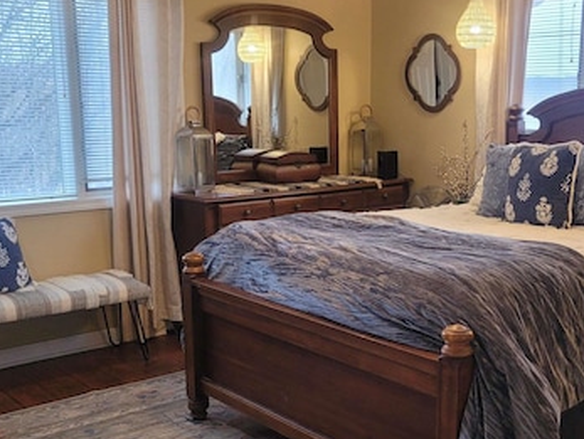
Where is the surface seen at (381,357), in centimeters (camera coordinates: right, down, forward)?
(30, 46, 263)

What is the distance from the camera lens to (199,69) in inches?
202

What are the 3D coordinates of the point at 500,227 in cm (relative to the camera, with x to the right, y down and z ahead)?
(99, 4, 372)

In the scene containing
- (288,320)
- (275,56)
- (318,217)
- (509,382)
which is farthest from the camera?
(275,56)

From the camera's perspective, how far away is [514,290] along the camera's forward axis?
2627mm

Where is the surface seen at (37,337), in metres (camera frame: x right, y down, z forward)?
(-1.42, 0.67, 4.62)

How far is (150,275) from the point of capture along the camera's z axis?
4.88m

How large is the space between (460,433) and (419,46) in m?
3.71

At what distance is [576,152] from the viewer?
3811 millimetres

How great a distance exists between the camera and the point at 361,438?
2.80m

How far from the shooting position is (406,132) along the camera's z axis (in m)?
5.80

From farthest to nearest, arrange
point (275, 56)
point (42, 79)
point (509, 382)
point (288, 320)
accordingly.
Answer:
1. point (275, 56)
2. point (42, 79)
3. point (288, 320)
4. point (509, 382)

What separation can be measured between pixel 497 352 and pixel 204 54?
3.28m

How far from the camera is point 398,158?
5832mm

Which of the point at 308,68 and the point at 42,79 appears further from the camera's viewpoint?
the point at 308,68

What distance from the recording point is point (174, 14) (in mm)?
4872

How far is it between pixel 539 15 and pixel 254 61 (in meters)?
1.82

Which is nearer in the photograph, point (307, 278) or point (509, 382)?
point (509, 382)

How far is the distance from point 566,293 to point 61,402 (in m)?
2.47

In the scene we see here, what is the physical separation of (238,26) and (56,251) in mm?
1817

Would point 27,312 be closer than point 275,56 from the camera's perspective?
Yes

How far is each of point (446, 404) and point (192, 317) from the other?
154 centimetres

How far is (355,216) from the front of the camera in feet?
12.7
